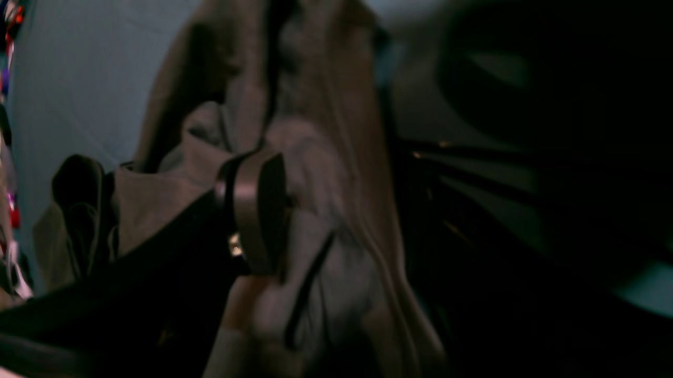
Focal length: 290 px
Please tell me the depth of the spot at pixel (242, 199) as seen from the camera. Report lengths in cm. I'd estimate 8.1 cm.
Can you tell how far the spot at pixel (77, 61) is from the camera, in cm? Roughly 27.9 cm from the viewpoint.
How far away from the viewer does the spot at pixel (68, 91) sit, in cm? 30.0 cm from the camera.
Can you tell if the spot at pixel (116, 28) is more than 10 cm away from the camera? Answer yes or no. yes
